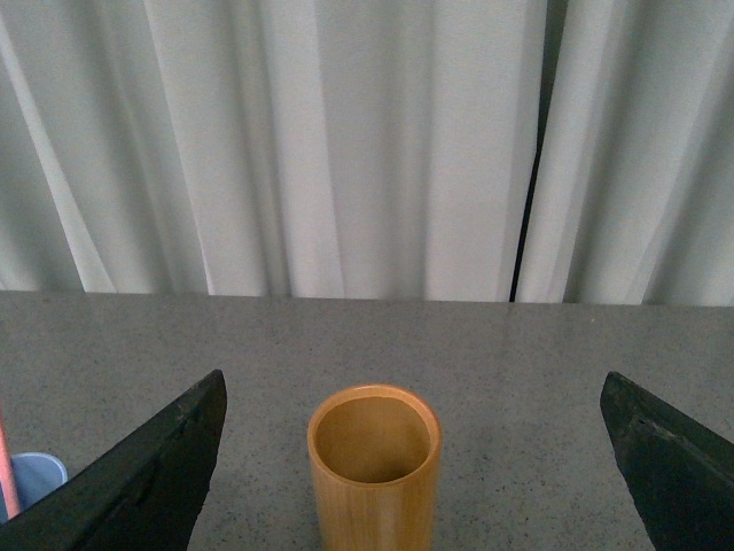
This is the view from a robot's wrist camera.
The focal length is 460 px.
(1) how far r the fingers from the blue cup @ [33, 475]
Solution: 31.8 centimeters
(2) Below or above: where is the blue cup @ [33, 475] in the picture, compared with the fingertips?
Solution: below
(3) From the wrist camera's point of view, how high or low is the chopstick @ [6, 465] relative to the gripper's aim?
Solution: 16.8 centimeters down
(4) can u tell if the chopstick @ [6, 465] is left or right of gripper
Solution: left
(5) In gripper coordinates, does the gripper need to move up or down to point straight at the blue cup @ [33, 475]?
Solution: down
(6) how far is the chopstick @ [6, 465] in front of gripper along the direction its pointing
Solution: 10.8 centimeters
